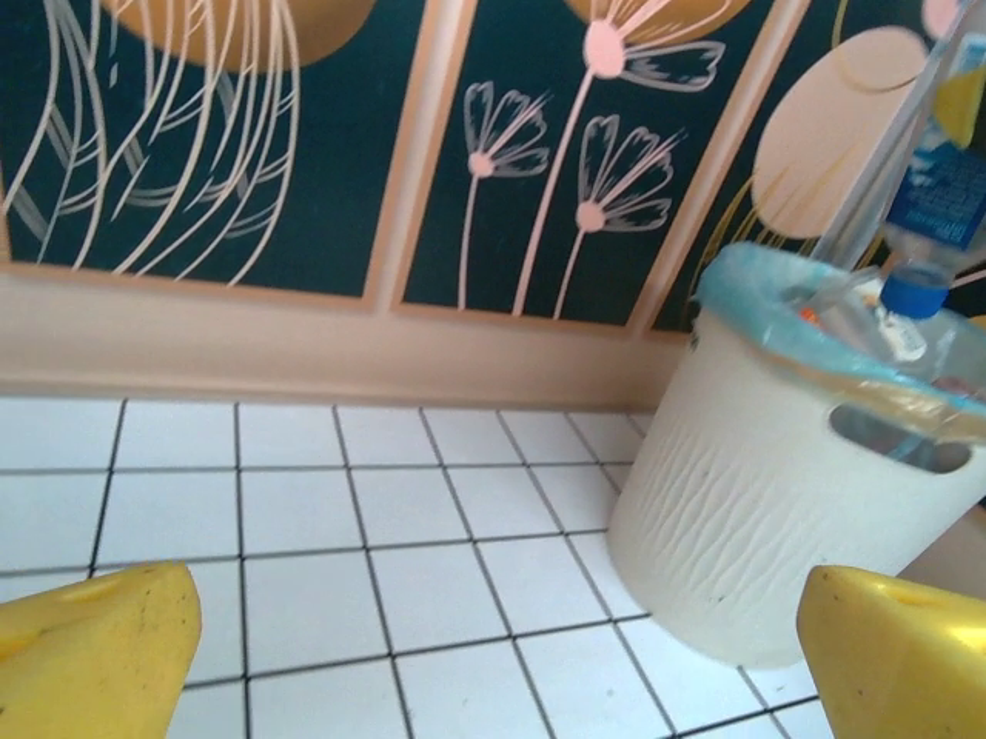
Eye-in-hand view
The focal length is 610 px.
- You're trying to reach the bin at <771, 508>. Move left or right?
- Right, as far as I can tell.
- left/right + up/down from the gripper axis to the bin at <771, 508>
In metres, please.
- The gripper should go 0.201 m right and 0.212 m down.
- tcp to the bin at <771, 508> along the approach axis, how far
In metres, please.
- The bin at <771, 508> is 0.284 m ahead.
